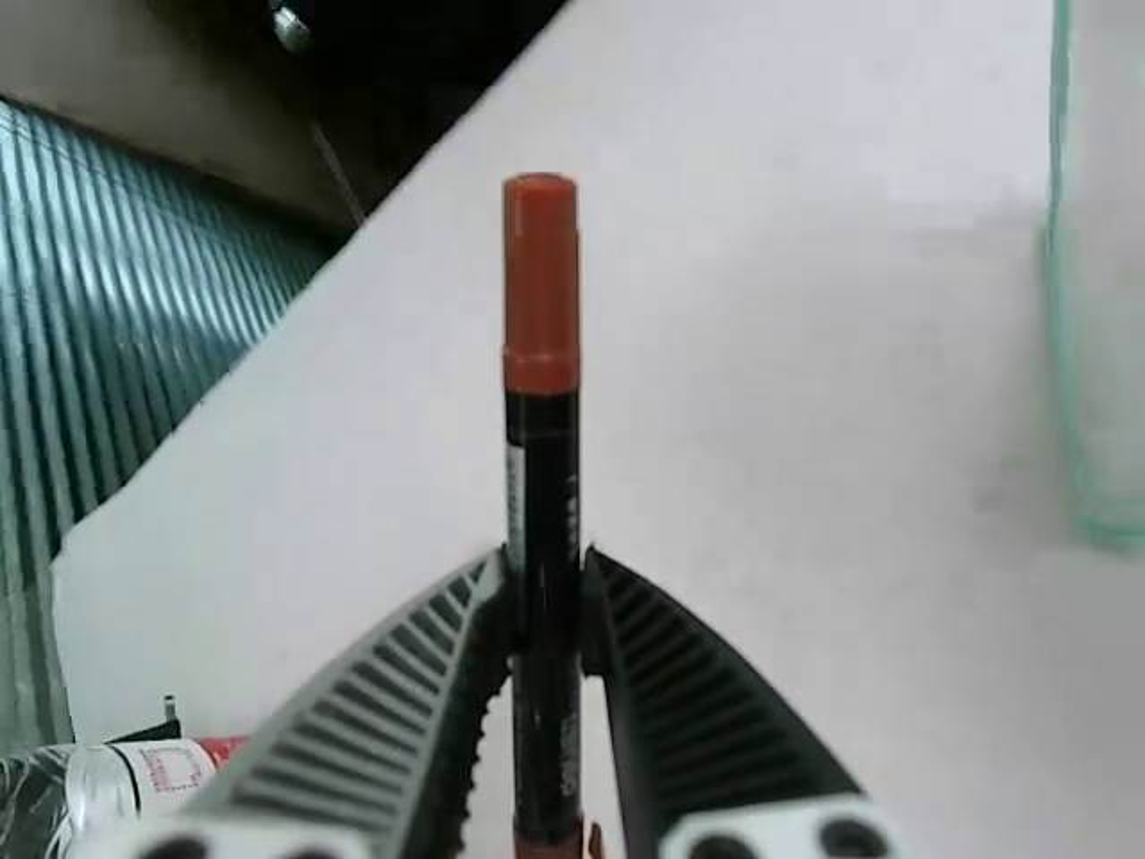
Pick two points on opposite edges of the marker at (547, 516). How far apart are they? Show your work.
Actual size ≈ 1.0 cm
Edges: (509, 516), (579, 516)
Apparent size = 579 − 509 = 70 px
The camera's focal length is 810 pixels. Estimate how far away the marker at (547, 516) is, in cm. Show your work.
Distance = focal length × actual size / apparent size = 810 × 1.0 / 70 = 11.6 cm
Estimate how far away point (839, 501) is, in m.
0.316
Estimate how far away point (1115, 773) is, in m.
0.255
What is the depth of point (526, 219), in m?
0.107
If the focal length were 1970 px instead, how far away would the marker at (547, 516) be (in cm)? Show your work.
Distance = focal length × actual size / apparent size = 1970 × 1.0 / 70 = 28.1 cm
